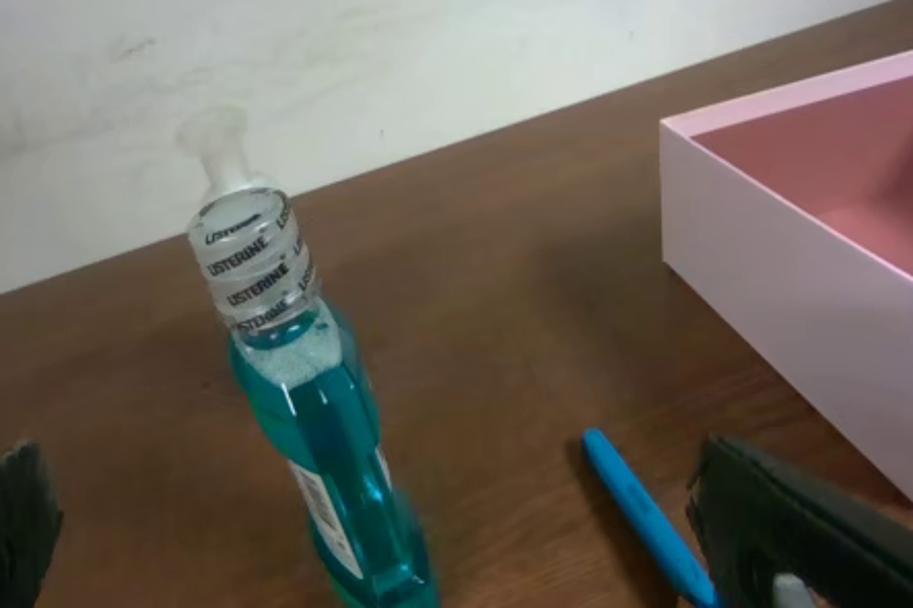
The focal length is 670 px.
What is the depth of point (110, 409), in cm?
41.8
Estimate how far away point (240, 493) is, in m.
0.33
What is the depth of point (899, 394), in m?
0.24
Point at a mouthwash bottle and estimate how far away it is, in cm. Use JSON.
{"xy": [310, 423], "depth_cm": 19.1}
